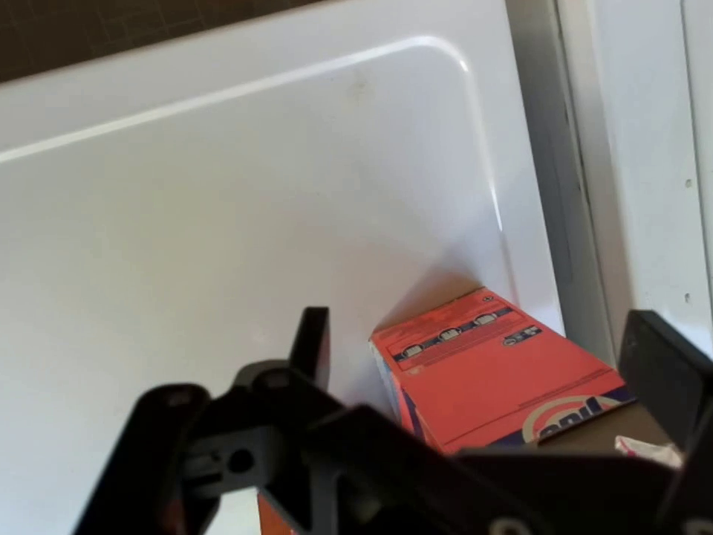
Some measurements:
**Question:** please estimate depth for pixel column 156, row 243
[m]
**Answer:** Approx. 0.360 meters.

**Question:** What's the z-distance of pixel column 392, row 326 from the camera? [m]
**Answer:** Approx. 0.412 meters.

**Question:** please estimate depth for the box at column 499, row 364
[m]
**Answer:** Approx. 0.317 meters.

**Question:** Is pixel column 469, row 329 nearer the camera than pixel column 550, row 202 is? Write 1 for yes and 0 for no.
**Answer:** 1

**Question:** Relative to the camera, is pixel column 625, row 356 nearer than pixel column 697, row 89? Write 1 for yes and 0 for no.
**Answer:** 1

**Question:** Find the depth of pixel column 483, row 227. [m]
**Answer:** Approx. 0.413 meters.

